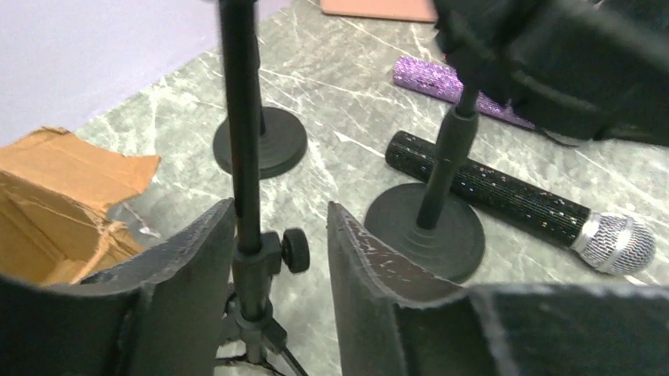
Seen from the wrist camera, the tripod stand seen at 252,329 is offset from the fingertips by 2.0 centimetres to the left.
The lateral move that lines the hand up with the glittery purple microphone seen at 424,77 is 16.5 centimetres to the right.
The straight-line distance between the gripper tips and the cardboard box seen at 13,209 is 26.2 centimetres.
Along the camera's viewing axis, the tripod stand seen at 252,329 is 22.2 centimetres out.
